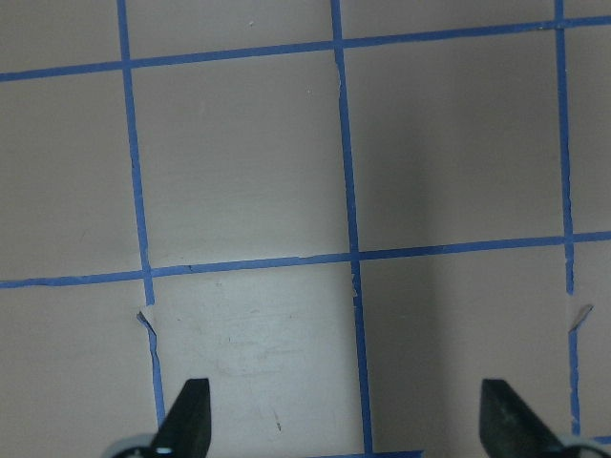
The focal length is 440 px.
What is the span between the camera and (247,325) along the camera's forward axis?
1.693 feet

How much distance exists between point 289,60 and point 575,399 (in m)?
0.511

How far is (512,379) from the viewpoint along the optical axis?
20.20 inches

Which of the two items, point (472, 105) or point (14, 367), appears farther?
point (14, 367)

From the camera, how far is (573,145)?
494 mm

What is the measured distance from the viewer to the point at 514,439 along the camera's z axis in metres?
0.122

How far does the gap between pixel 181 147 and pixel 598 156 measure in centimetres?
47.0

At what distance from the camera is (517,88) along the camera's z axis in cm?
49.1

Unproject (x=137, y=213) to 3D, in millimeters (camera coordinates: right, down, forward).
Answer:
(-198, -17, 510)

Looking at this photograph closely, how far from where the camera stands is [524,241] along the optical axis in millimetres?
502

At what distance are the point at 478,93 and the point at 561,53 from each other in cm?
10.0

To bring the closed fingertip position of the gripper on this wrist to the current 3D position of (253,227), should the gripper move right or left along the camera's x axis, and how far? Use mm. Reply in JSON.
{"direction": "left", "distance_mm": 77}

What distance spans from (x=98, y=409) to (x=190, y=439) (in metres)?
0.488

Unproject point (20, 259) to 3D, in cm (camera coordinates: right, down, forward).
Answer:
(-33.9, 3.6, 51.7)

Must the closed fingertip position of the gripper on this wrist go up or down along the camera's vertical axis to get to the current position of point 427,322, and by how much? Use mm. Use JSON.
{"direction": "down", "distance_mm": 51}

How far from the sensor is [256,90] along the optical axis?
0.497m

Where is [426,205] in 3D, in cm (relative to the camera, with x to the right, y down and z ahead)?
(13.2, -2.6, 50.2)

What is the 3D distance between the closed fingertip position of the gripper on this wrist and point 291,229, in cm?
35.3

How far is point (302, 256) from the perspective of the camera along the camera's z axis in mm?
509

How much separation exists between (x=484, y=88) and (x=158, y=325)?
1.511 ft

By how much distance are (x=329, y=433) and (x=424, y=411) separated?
0.114 metres

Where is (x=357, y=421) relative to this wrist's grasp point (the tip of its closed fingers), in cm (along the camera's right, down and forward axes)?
(4.4, 16.9, 36.0)

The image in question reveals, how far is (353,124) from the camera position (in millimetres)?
497

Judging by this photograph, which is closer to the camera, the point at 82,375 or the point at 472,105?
the point at 472,105
